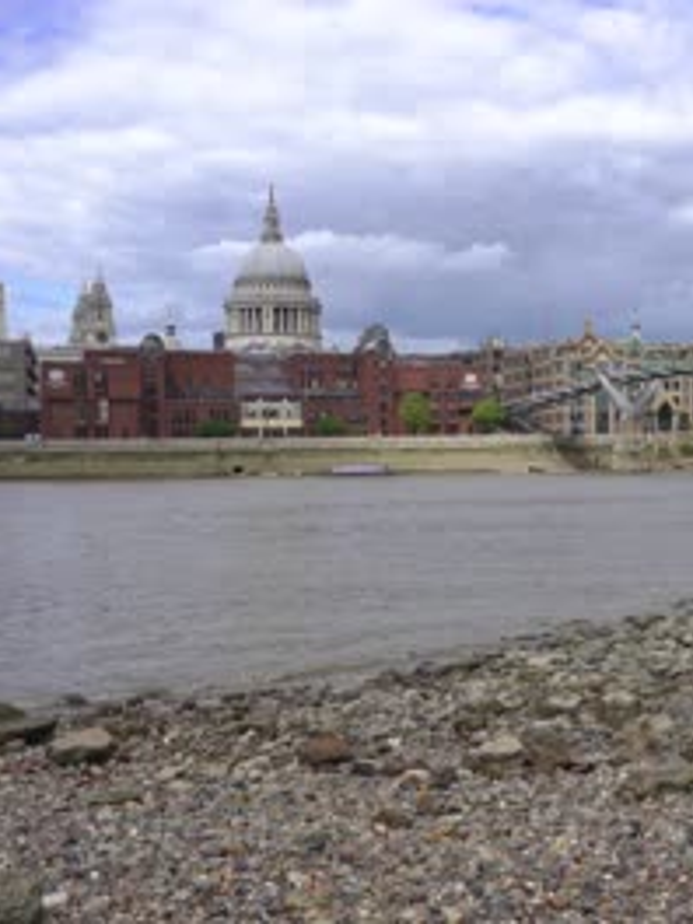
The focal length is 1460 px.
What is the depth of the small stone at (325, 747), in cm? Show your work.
Edges: (297, 752), (352, 747)
Physical size ≈ 39.2 cm
Apparent size = sqrt((352 - 297)^2 + (752 - 747)^2) = 55 px
Depth = focal length * physical size / apparent size = 1460 * 39.2 / 55 = 1040.6 cm
